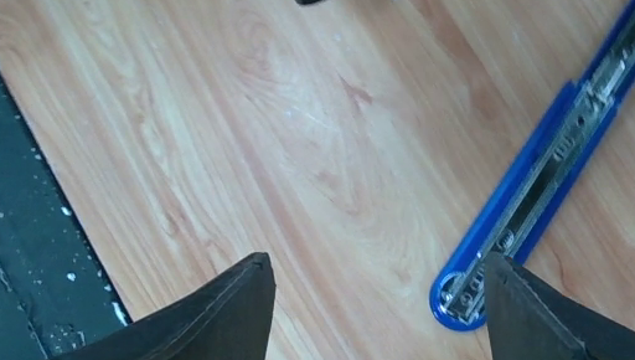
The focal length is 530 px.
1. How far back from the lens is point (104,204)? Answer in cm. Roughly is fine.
37 centimetres.
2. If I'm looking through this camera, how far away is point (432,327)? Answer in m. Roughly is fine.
0.30 metres.
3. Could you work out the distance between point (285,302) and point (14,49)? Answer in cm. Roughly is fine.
26 centimetres.
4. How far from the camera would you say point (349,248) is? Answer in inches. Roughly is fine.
13 inches.
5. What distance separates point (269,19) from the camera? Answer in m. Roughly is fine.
0.34 metres.
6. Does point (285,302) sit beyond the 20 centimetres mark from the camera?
Yes.
